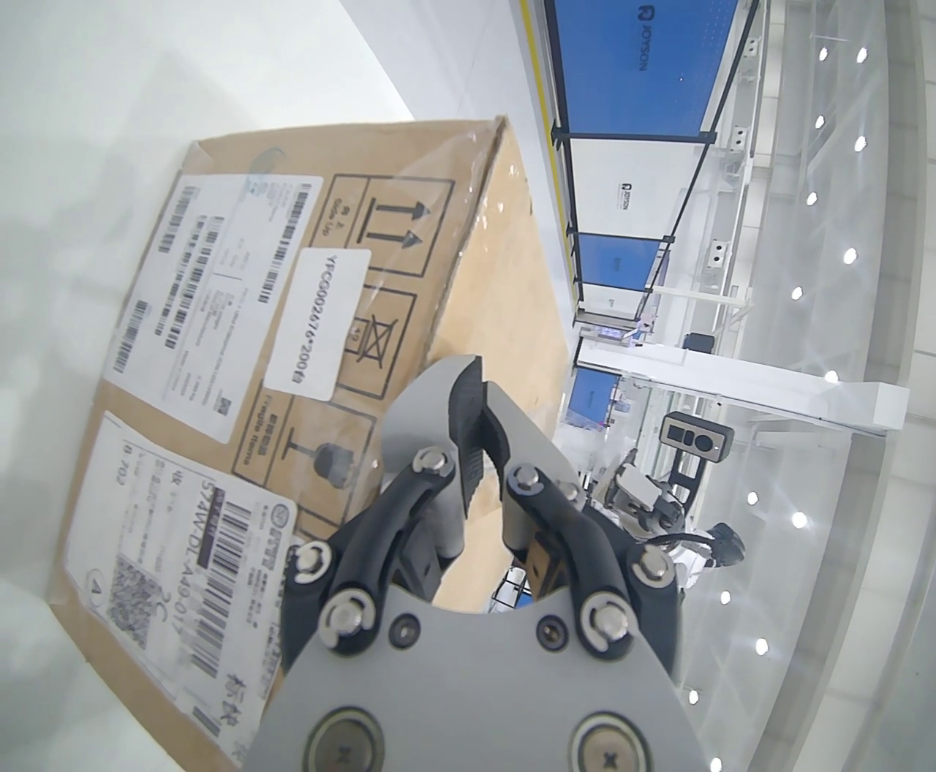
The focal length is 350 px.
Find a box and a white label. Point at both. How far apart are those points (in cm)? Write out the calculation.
Box: pixel (310, 266), depth: about 11.5 cm
White label: pixel (199, 312), depth: about 12.8 cm
Offset across the image: about 5.1 cm
Depth offset = 12.8 - 11.5 = 1.3 cm
Total distance = sqrt(offset across the image^2 + depth offset^2) = sqrt(5.1^2 + 1.3^2) = 5.3 cm
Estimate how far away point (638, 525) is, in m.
0.335
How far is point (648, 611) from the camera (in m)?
0.061
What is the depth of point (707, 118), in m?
2.111
